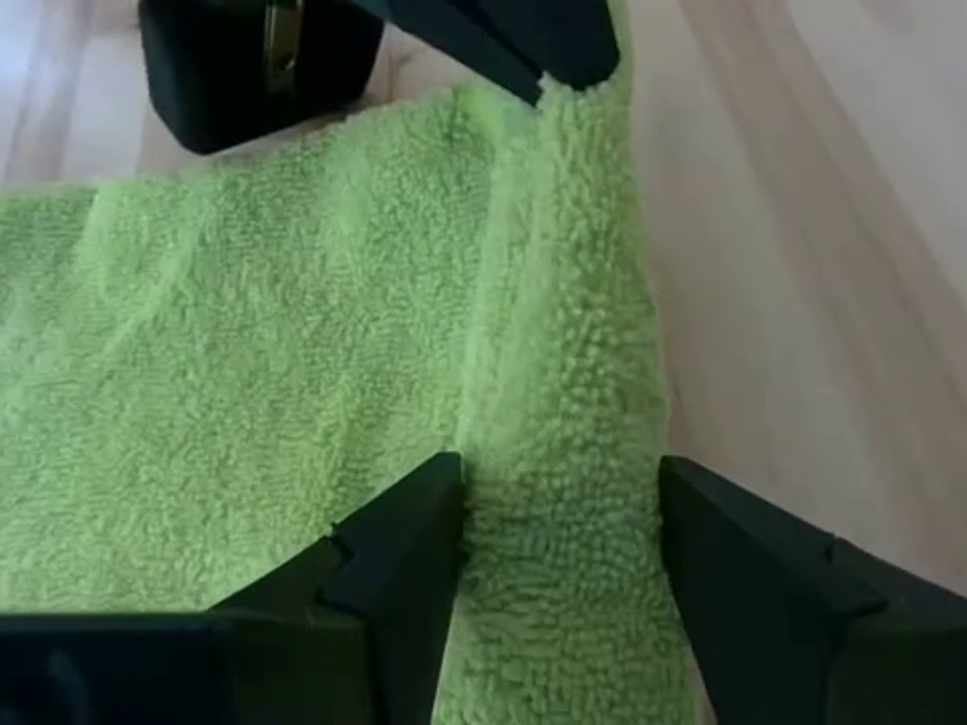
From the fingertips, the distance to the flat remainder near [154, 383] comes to 12 cm.
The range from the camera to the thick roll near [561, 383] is 11 cm.
